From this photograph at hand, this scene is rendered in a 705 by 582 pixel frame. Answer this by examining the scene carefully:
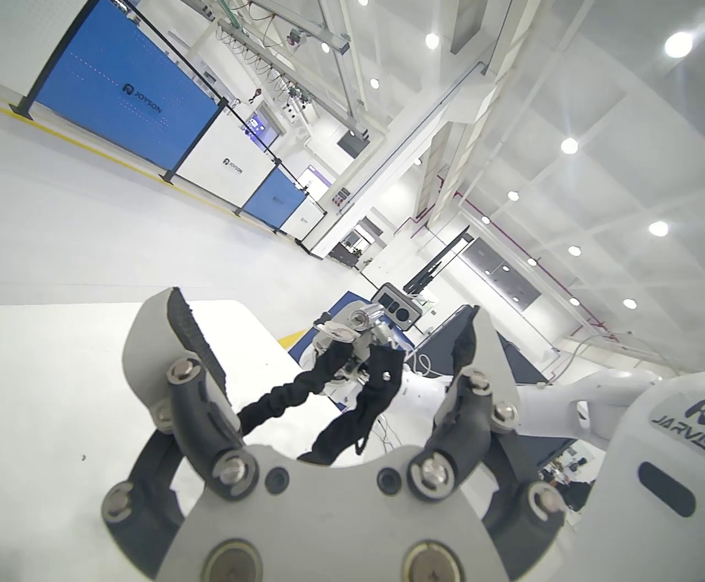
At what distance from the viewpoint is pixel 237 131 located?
3.32m

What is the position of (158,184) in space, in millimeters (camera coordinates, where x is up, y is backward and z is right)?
(1215, -2813, -1967)

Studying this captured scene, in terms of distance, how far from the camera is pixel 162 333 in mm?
86

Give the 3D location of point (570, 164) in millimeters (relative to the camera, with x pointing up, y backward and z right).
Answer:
(2004, -3795, 3582)

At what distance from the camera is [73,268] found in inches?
47.78

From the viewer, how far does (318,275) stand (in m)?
5.46

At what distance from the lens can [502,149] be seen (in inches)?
186.76

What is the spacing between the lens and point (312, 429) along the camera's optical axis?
2.045 ft

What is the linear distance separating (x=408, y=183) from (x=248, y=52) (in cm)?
447.8

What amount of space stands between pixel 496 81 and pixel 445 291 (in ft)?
14.00

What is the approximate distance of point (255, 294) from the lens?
2606mm

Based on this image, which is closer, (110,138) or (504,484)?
(504,484)

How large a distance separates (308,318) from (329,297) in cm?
150.7

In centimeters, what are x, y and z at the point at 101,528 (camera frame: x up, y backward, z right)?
(-23.2, -23.1, -23.5)

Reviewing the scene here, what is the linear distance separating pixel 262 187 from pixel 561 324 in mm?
7368

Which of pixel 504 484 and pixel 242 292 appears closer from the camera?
pixel 504 484

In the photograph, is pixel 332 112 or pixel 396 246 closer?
pixel 332 112

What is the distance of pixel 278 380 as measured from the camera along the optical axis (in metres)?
0.68

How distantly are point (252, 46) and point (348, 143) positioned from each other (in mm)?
2641

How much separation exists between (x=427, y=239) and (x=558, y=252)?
2802 millimetres

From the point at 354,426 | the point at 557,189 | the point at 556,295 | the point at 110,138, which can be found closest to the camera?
the point at 354,426

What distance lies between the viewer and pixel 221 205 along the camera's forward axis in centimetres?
413.4

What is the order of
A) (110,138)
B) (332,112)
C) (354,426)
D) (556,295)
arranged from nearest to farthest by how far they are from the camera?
1. (354,426)
2. (110,138)
3. (332,112)
4. (556,295)
